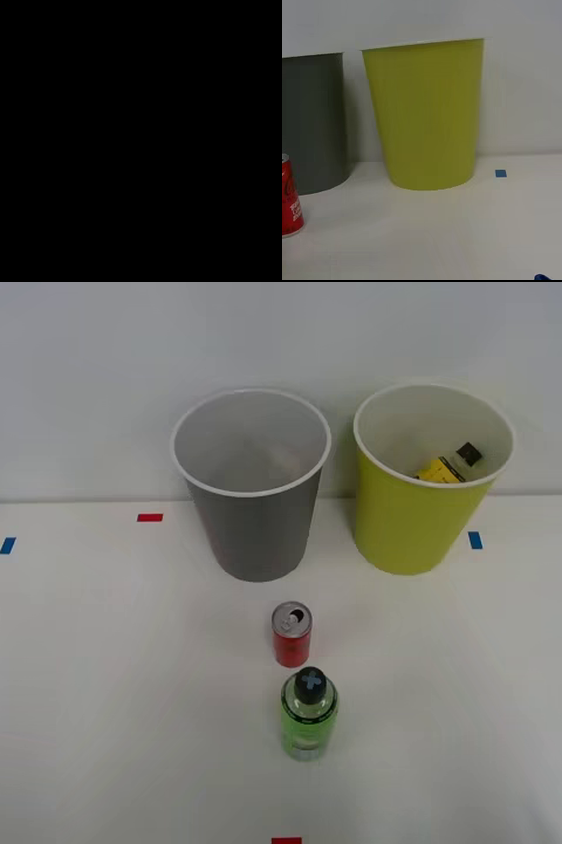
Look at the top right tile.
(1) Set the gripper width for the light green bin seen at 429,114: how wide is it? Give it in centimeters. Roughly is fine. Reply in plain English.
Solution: In reality, the light green bin seen at 429,114 is 17 cm wide.
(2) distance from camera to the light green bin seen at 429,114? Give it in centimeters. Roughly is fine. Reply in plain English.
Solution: The z-distance from the camera to the light green bin seen at 429,114 is 51 cm.
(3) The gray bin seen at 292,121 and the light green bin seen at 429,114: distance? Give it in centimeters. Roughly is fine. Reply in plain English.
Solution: Straight-line distance, the gray bin seen at 292,121 to the light green bin seen at 429,114: 22 cm.
